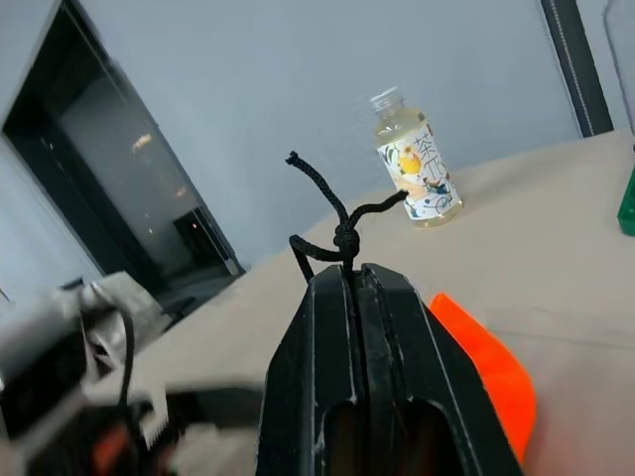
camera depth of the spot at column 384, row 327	6.9 centimeters
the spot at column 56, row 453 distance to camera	16.8 centimeters
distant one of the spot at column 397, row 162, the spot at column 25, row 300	the spot at column 397, row 162
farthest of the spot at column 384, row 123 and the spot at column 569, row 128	the spot at column 569, row 128
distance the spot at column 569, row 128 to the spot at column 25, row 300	78.3 centimeters
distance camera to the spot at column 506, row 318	27.8 centimeters
